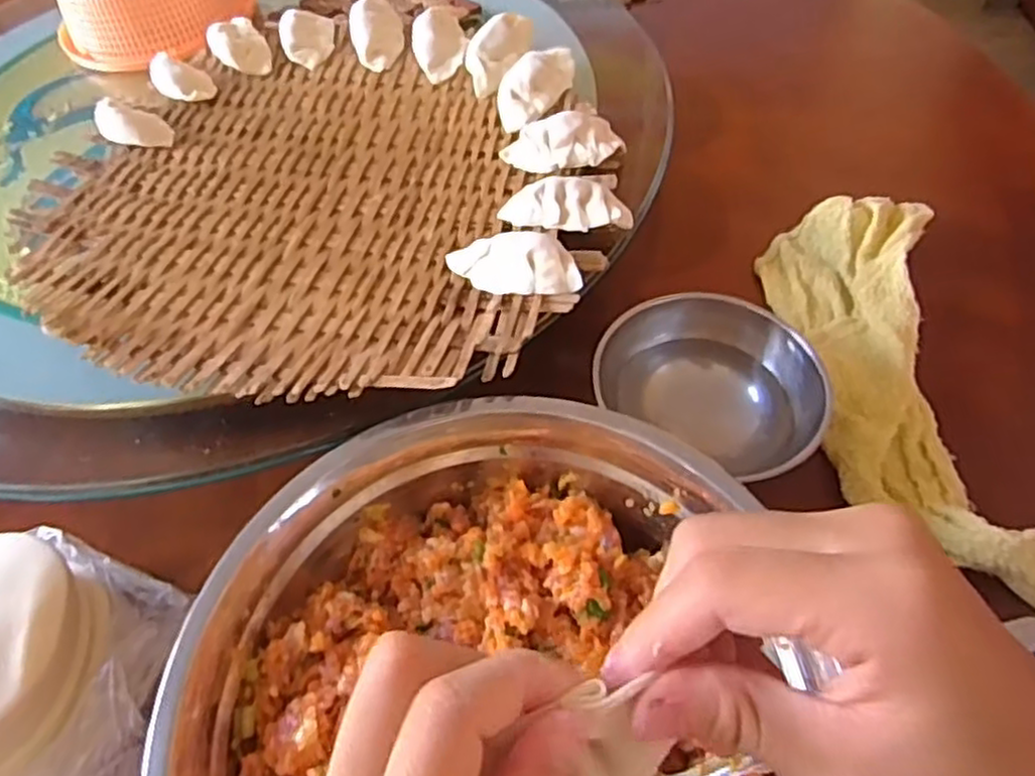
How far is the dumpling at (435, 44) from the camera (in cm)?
55.5
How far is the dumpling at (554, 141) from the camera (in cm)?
46.8
